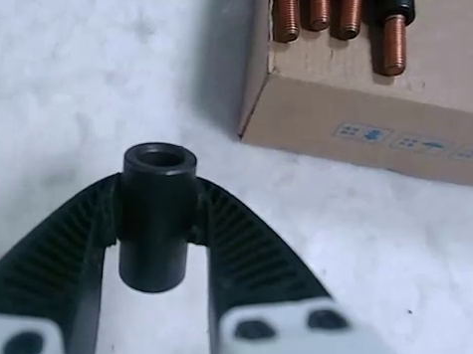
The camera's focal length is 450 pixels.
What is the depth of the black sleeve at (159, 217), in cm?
12.4
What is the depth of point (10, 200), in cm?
17.9
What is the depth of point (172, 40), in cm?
22.2
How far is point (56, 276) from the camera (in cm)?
9.0
